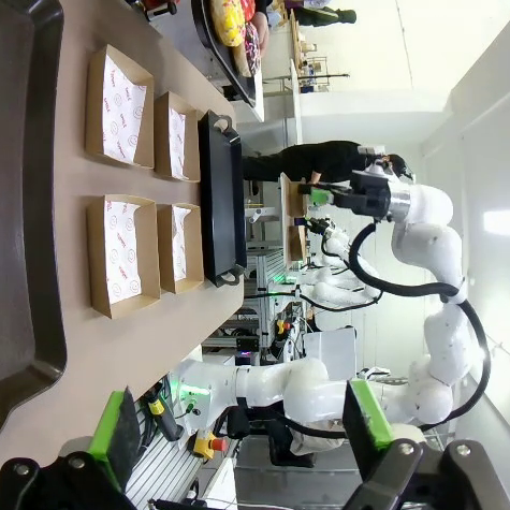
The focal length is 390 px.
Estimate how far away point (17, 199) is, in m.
0.31
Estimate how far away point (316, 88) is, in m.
4.17
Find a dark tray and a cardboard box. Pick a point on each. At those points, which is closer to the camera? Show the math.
Dark tray: pixel (222, 155), depth ≈ 94.1 cm
Cardboard box: pixel (146, 214), depth ≈ 53.4 cm
Comparison: 53.4 < 94.1
Closer to the camera: cardboard box
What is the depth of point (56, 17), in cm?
30.1
